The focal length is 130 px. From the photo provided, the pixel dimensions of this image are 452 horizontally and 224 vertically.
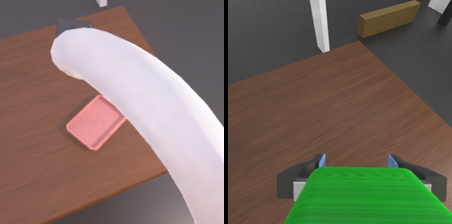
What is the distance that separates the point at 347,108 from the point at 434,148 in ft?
0.616

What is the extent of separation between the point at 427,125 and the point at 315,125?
0.233m

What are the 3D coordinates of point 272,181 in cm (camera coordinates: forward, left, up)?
(21.1, 11.0, -11.4)

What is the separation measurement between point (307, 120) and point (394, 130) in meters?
0.180

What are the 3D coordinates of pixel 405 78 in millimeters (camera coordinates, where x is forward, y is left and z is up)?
(1235, -666, 341)

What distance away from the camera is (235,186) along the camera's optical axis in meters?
0.209

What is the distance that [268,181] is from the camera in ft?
0.691

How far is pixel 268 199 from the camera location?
0.199 meters

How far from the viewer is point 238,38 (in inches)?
60.78

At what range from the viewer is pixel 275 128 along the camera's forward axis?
256 mm

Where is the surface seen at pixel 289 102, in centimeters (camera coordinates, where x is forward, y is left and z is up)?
(28.5, 11.2, 2.2)

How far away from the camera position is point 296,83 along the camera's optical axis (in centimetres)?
31.1

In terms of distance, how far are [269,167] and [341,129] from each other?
140 mm

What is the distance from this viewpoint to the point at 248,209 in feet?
0.635

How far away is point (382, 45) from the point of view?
1.491 m

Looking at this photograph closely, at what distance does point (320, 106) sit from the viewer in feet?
0.914

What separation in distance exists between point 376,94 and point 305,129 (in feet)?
0.585
